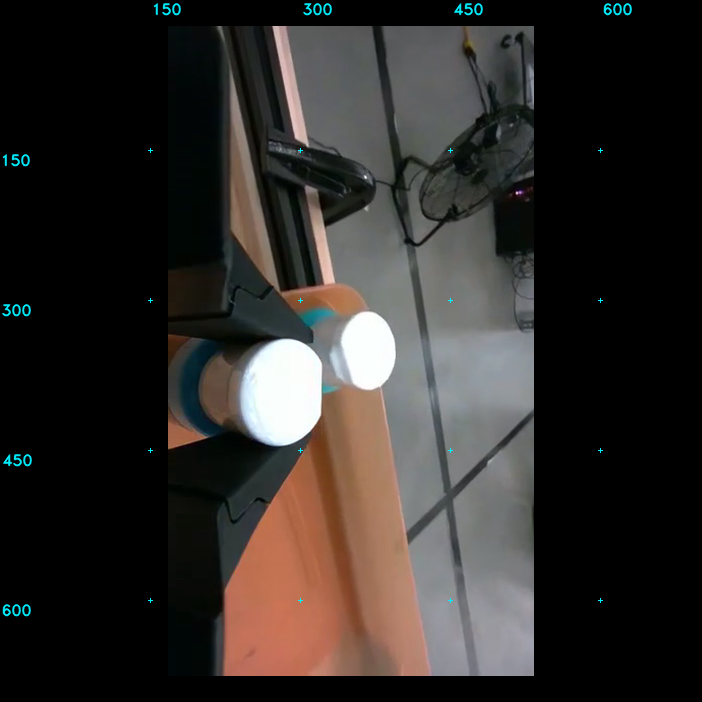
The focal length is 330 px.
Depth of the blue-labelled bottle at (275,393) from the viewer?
The camera is 0.08 m from the blue-labelled bottle at (275,393).

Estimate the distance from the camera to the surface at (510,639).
Approximately 2.44 m.

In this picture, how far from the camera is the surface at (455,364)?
About 1.96 m.

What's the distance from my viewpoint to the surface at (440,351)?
That's 1.86 m.

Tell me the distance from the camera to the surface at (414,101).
The depth is 1.70 m.

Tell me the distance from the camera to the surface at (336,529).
About 0.23 m.

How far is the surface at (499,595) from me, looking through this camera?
Estimated at 2.35 m.

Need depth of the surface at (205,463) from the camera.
It's roughly 0.08 m from the lens.

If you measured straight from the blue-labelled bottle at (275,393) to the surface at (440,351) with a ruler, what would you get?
Around 1.86 m, point to point.

